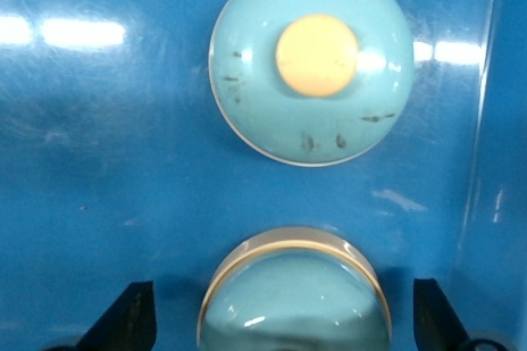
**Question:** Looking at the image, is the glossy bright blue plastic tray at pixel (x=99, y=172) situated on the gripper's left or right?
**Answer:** Left.

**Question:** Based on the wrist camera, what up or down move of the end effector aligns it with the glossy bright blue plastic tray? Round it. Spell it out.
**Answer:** Up by five centimetres.

